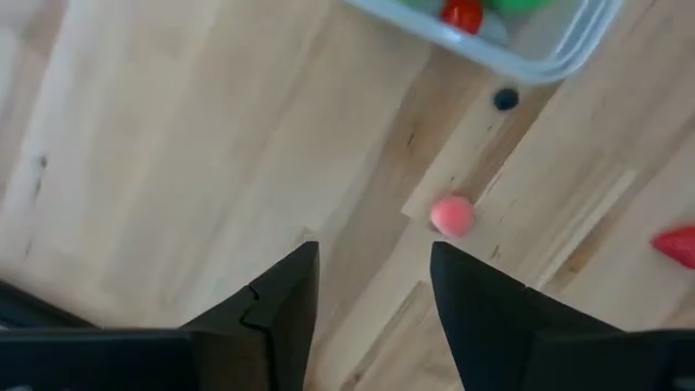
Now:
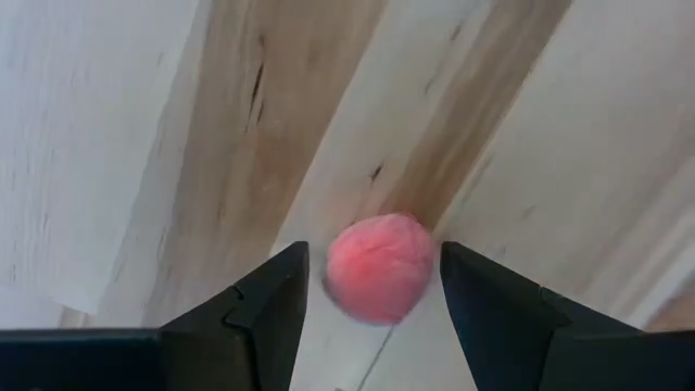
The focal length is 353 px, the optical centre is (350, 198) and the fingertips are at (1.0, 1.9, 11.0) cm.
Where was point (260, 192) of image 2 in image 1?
[403, 181]
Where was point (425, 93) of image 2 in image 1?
[475, 149]
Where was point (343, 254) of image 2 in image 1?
[439, 210]
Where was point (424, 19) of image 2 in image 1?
[477, 122]
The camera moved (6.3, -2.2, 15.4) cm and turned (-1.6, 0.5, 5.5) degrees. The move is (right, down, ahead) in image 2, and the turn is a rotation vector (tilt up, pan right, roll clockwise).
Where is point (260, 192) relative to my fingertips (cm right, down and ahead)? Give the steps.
Match in image 1: (403, 181)
Lens distortion: small
Corrected for the turn = (403, 181) rotated by (1.6, -0.5, -5.5) degrees = (398, 166)
Disparity in x = 398 - 260 = 138 px
Pixels from centre = 398 - 350 = 48 px
Depth = (focal length * move right - pixels from centre * move ahead) / disparity = (353 * 6.3 - 48 * 15.4) / 138 = (2223.9 - 739.2) / 138 = 1484.7 / 138 = 10.8 cm
Right of the camera = (x - centre x) * depth / focal length = (260 - 350) * 10.8 / 353 = -2.8 cm
Down from the camera = (y - centre y) * depth / focal length = (192 - 198) * 10.8 / 353 = -0.2 cm
From the fingertips = (right, down, depth) - fingertips = (-2.8, -0.2, 10.8) - (1.0, 1.9, 11.0) = (-3.8, -2.1, -0.2) cm
Between the fingers? no
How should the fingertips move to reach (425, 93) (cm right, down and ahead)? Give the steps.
Match in image 1: (475, 149)
Lens distortion: small
Corrected for the turn = (475, 149) rotated by (1.6, -0.5, -5.5) degrees = (466, 127)
Disparity in x = 466 - 425 = 41 px
Pixels from centre = 466 - 350 = 116 px
Depth = (focal length * move right - pixels from centre * move ahead) / disparity = (353 * 6.3 - 116 * 15.4) / 41 = (2223.9 - 1786.4) / 41 = 437.5 / 41 = 10.7 cm
Right of the camera = (x - centre x) * depth / focal length = (425 - 350) * 10.7 / 353 = 2.3 cm
Down from the camera = (y - centre y) * depth / focal length = (93 - 198) * 10.7 / 353 = -3.2 cm
From the fingertips = (right, down, depth) - fingertips = (2.3, -3.2, 10.7) - (1.0, 1.9, 11.0) = (1.3, -5.1, -0.3) cm
Between the fingers? no
